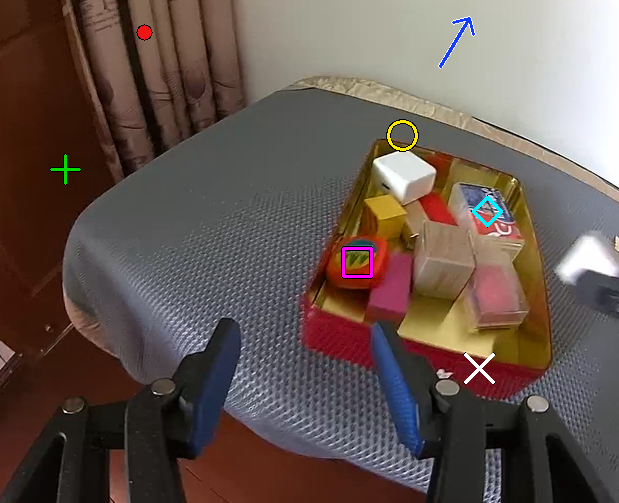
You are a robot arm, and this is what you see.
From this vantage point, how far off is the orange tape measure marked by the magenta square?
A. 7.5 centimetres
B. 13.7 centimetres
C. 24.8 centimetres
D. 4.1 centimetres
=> C.
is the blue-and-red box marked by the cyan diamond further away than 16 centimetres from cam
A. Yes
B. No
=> A.
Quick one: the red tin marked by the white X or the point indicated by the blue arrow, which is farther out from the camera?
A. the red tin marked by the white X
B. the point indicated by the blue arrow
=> B.
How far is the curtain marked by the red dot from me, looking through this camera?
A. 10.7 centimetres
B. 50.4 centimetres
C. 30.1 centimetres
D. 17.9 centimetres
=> B.
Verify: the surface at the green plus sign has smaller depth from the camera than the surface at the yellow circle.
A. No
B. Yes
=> A.
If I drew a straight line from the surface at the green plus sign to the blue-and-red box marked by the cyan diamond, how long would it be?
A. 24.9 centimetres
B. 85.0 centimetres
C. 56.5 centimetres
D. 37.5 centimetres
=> B.
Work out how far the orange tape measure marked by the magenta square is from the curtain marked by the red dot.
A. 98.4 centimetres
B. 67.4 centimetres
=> B.
